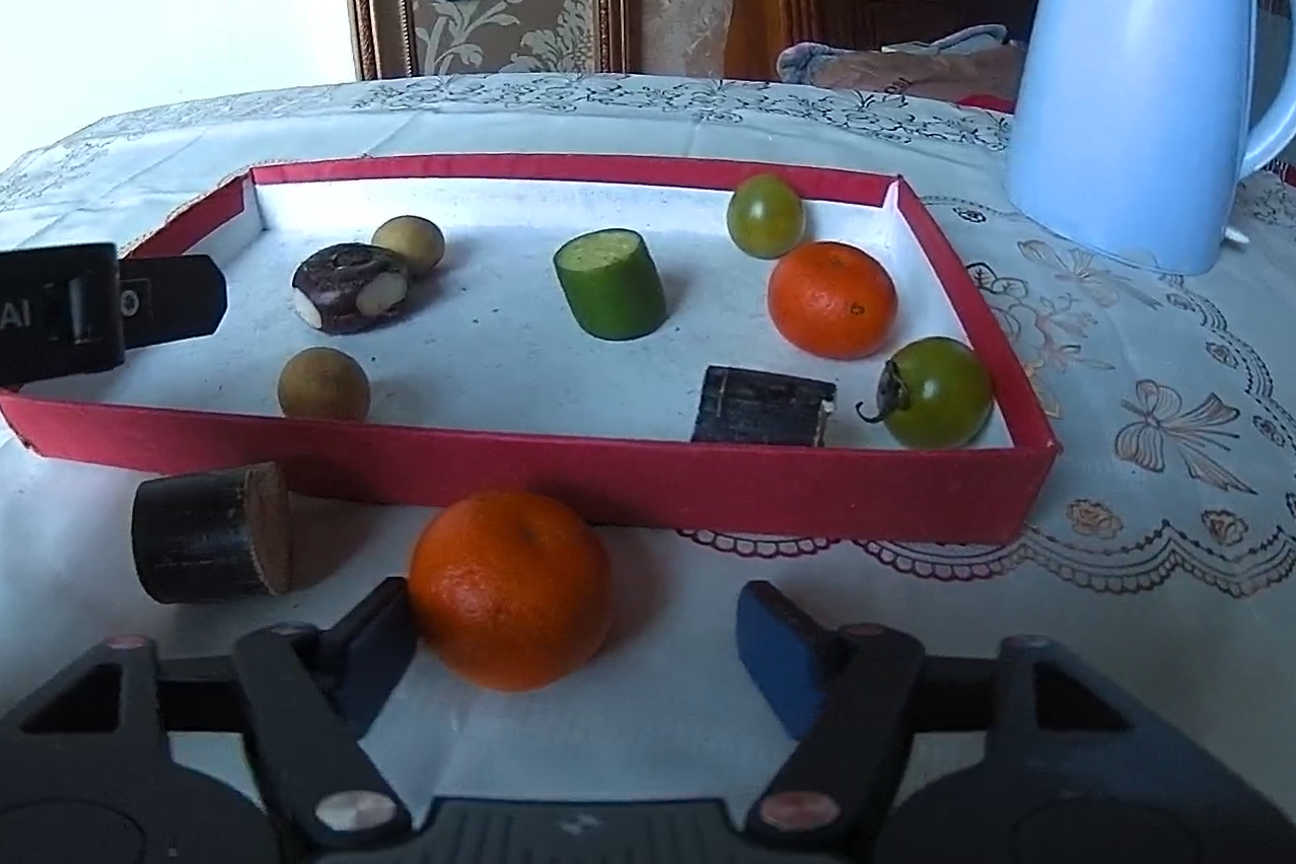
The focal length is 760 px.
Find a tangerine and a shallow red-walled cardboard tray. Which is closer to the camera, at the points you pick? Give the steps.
Tangerine: at (507, 571), depth ≈ 12.3 cm
Shallow red-walled cardboard tray: at (975, 493), depth ≈ 16.7 cm
Comparison: 12.3 < 16.7
Closer to the camera: tangerine
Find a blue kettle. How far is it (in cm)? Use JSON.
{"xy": [1138, 136], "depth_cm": 29.8}
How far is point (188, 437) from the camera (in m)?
0.189
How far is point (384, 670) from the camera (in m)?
0.113
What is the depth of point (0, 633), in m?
0.159
